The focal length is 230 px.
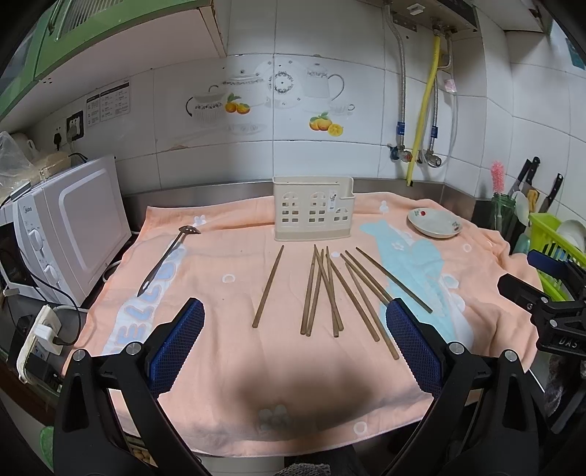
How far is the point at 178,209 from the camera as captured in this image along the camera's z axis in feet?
1.841

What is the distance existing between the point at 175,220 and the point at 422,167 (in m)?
0.818

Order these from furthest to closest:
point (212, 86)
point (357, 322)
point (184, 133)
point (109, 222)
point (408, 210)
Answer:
point (408, 210) → point (184, 133) → point (212, 86) → point (109, 222) → point (357, 322)

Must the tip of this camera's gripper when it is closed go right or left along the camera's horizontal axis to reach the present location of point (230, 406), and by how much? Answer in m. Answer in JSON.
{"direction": "left", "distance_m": 0.075}

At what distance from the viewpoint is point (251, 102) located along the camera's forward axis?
50.3cm

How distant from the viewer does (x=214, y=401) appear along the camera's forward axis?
0.659 feet

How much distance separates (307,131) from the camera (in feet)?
1.869

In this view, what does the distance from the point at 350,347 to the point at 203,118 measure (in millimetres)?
601

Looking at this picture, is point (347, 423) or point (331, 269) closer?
point (347, 423)

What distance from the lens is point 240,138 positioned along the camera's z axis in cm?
54.5

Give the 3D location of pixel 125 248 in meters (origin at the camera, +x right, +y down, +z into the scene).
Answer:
(-0.464, 0.033, 0.491)

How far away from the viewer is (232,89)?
1.559ft

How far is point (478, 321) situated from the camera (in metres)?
0.287

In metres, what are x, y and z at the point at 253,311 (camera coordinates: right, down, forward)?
(-0.066, 0.119, 0.342)

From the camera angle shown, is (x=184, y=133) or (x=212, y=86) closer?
(x=212, y=86)

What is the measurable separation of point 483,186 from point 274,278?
2.505ft

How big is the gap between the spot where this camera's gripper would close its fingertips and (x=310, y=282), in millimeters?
280

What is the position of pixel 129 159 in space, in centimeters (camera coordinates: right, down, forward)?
(-47.4, -22.2, 49.0)

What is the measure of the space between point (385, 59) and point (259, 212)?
1.994 feet

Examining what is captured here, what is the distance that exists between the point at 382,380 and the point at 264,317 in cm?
19.8

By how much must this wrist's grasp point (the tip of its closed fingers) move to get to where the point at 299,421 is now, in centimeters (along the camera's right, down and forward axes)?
(0.5, 17.2, 5.9)

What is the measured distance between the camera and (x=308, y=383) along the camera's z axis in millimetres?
235

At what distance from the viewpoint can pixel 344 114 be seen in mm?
561

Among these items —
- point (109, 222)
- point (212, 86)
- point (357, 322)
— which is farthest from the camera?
point (212, 86)

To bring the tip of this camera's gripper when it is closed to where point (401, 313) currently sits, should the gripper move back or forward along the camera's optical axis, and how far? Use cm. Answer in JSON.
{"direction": "back", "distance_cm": 3.8}

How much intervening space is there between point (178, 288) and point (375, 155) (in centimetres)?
63.8

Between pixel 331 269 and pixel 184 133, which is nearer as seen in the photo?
pixel 331 269
